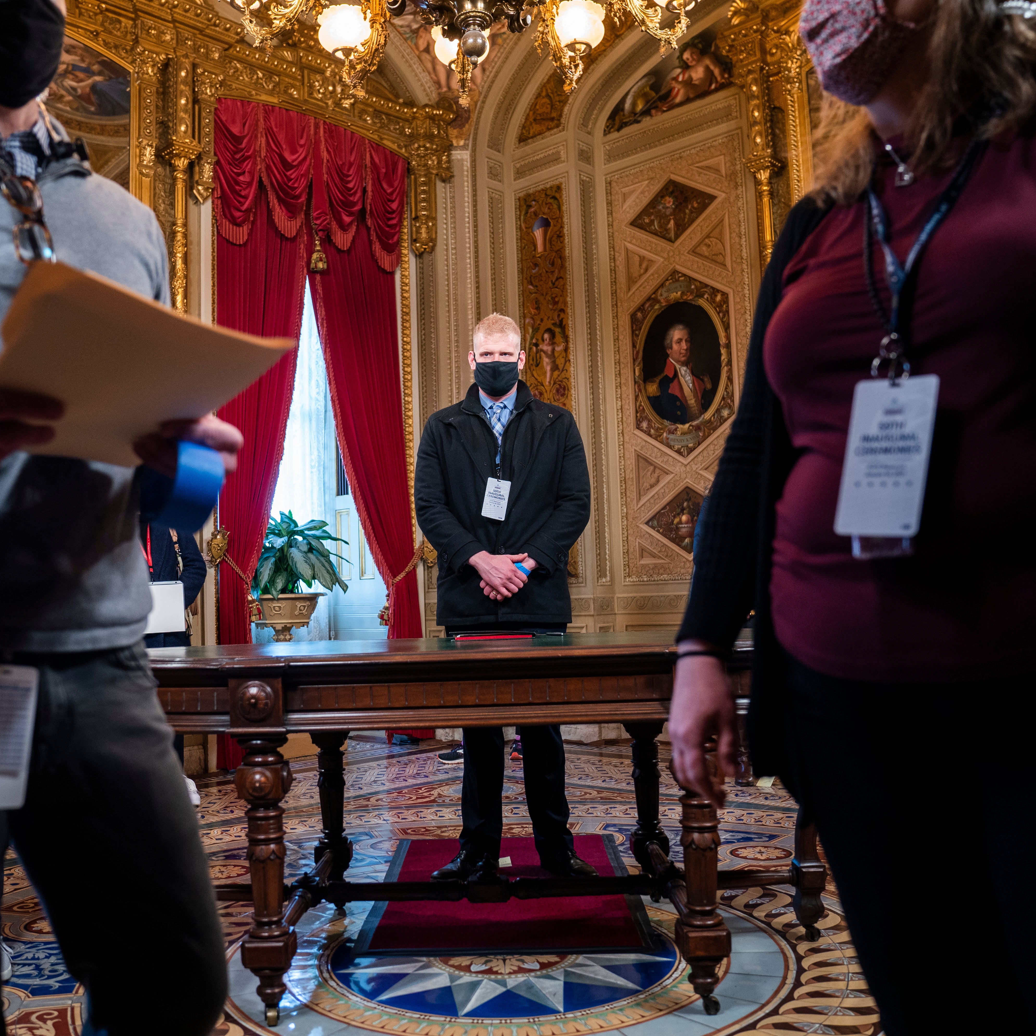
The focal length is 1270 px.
Please work out how wide the lanyard badge seen at x=893, y=400 is.
=> About 0.08 meters
So how long's the wooden table?
=> About 1.28 meters
the wooden table or the lanyard badge seen at x=893, y=400 nearer to camera
=> The lanyard badge
The black lanyard seen at x=904, y=274 — depth?
=> About 1.30 meters
